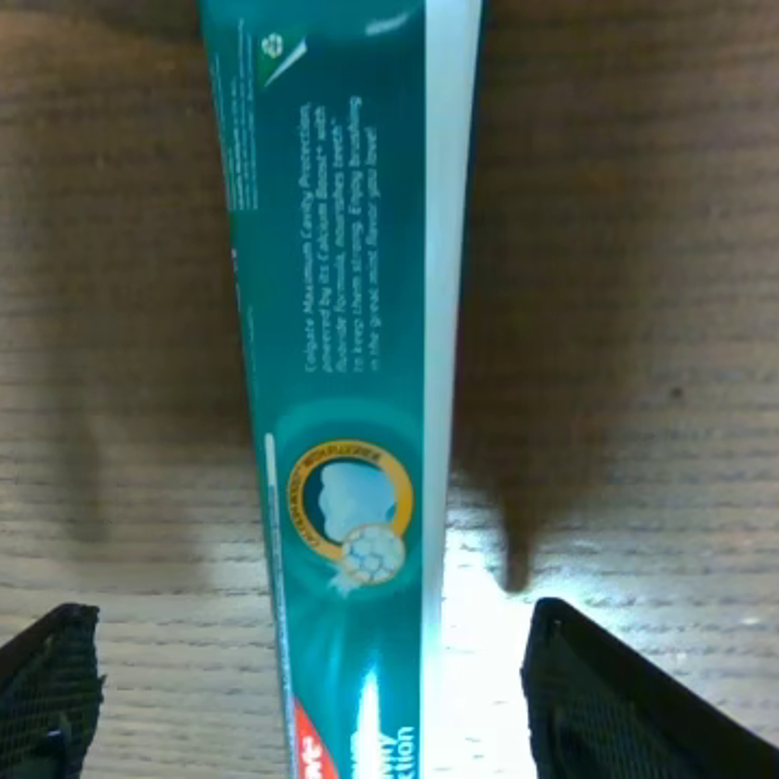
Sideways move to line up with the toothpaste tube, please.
Right by 6 millimeters

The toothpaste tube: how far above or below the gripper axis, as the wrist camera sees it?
Up by 70 millimeters

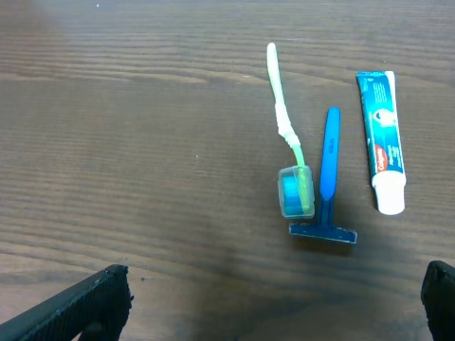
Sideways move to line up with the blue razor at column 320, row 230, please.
Right by 33 millimeters

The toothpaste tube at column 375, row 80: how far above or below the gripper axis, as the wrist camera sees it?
Up by 27 millimeters

